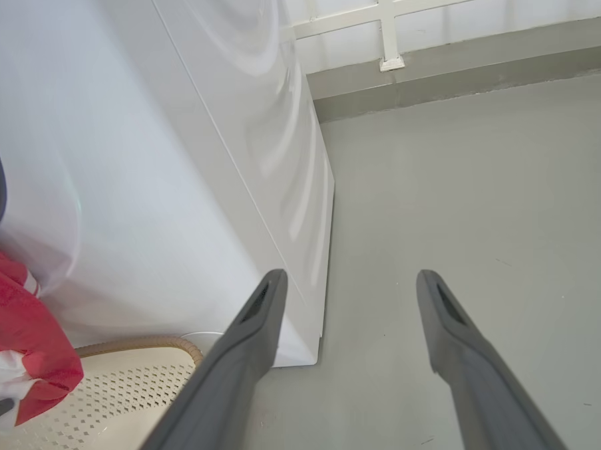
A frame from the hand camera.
(1) The spot at pixel 87,284 — depth?
A. 491 millimeters
B. 321 millimeters
Solution: B.
(2) Give me the depth of the spot at pixel 157,397.
A. 432 millimeters
B. 2517 millimeters
C. 778 millimeters
D. 1399 millimeters
Solution: A.
(3) In this picture, how far from the camera is the spot at pixel 31,351?
A. 289 millimeters
B. 138 millimeters
Solution: A.
(4) Depth to the spot at pixel 277,139, please.
A. 649 millimeters
B. 386 millimeters
Solution: B.
(5) depth of the spot at pixel 490,411
A. 469 millimeters
B. 229 millimeters
C. 112 millimeters
D. 55 millimeters
Solution: D.
(6) Range to the spot at pixel 305,259?
A. 1591 millimeters
B. 816 millimeters
C. 419 millimeters
D. 3101 millimeters
Solution: C.
(7) What's the range from the camera to the spot at pixel 70,304?
A. 347 millimeters
B. 727 millimeters
Solution: A.
(8) Say how far the spot at pixel 157,397 is from the spot at pixel 31,351.
A. 190 millimeters
B. 337 millimeters
C. 108 millimeters
D. 595 millimeters
Solution: A.
